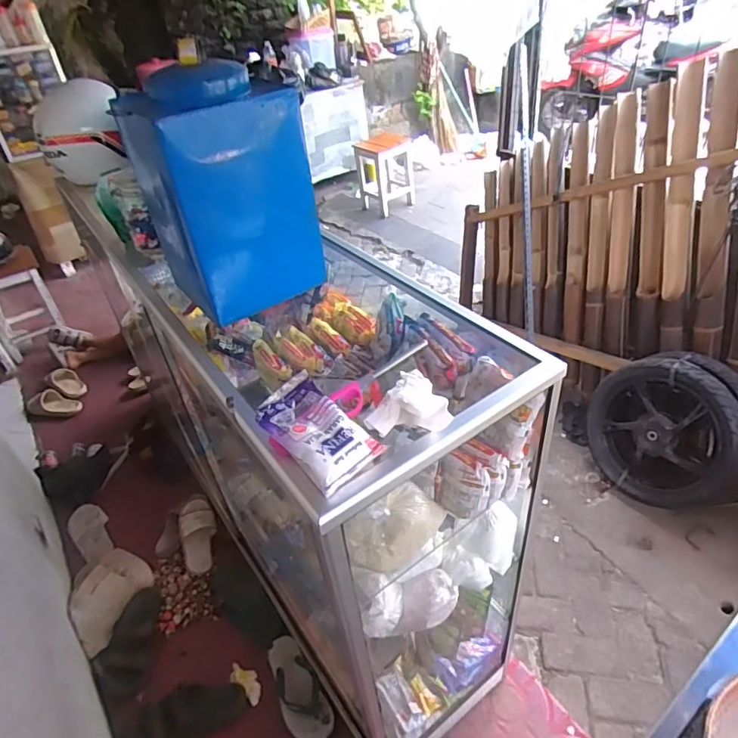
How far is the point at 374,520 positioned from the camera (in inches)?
25.64

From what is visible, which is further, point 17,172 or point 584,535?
point 17,172

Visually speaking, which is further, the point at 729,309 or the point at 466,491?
the point at 729,309

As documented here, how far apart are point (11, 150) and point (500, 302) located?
2.232 meters

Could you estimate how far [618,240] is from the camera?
5.682 ft

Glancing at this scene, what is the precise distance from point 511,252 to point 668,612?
1351mm

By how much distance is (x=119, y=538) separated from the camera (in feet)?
5.265

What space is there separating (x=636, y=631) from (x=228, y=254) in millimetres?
1391

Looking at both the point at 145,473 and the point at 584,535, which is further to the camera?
the point at 145,473

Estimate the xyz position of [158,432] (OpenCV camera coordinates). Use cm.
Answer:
(-74.8, 22.7, 183.3)

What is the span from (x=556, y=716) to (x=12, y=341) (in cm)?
227.4

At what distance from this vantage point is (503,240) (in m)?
2.120

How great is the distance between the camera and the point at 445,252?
8.951 ft

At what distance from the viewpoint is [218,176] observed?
2.329 feet

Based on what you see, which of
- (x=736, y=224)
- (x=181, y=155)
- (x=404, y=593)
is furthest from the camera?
(x=736, y=224)

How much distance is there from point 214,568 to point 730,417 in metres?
1.498

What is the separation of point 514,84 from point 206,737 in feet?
7.256

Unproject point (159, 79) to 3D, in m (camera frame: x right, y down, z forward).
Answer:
(-0.268, -0.369, 0.659)

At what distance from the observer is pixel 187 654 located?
129.4cm

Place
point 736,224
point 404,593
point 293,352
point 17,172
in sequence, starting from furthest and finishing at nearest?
point 17,172 → point 736,224 → point 293,352 → point 404,593

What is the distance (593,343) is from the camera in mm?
1865

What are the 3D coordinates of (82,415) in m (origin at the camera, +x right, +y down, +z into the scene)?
(-1.079, 0.175, 1.947)

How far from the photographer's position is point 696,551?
1.487 meters
